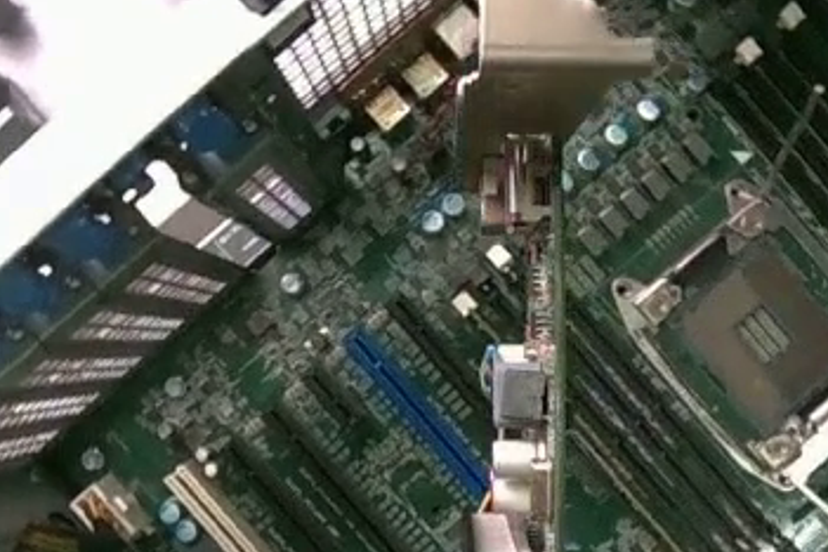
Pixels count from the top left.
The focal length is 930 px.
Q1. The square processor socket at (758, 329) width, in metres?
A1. Around 0.056 m.

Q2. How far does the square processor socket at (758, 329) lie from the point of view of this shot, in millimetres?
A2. Around 345 mm.

